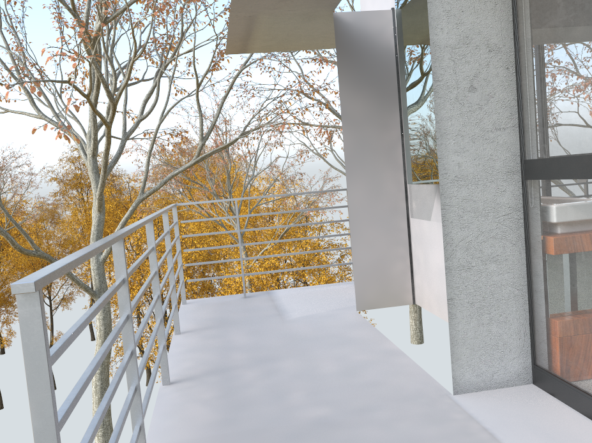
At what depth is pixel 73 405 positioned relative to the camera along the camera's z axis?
48.6 inches

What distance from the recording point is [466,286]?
266 cm

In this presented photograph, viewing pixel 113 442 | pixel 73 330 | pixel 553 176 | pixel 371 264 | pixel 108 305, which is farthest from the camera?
pixel 108 305

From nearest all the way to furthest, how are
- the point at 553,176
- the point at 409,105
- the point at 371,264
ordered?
1. the point at 553,176
2. the point at 409,105
3. the point at 371,264

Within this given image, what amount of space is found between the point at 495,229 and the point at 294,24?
2650 millimetres

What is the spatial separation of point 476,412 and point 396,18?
2.50 m

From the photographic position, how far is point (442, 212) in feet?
8.61

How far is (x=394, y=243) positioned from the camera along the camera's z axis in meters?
4.48

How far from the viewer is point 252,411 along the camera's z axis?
2699 millimetres

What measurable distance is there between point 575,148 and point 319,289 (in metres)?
2.53

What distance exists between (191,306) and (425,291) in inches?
84.2

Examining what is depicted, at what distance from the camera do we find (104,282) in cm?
1556

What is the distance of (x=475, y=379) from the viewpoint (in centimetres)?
270

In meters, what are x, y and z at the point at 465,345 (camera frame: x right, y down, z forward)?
(0.80, 0.59, 2.68)

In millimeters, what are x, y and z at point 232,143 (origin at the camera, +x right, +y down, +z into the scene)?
(-1883, -2340, 16860)

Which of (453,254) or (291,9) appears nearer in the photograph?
(453,254)

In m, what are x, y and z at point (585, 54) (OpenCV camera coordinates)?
(2.47, -1.43, 4.85)

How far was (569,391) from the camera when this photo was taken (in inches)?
96.7

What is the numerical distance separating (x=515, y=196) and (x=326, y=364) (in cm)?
141

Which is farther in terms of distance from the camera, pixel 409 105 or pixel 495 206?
pixel 409 105

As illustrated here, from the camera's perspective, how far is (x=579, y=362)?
223 centimetres

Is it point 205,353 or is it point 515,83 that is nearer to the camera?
point 515,83

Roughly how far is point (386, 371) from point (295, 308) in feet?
5.75
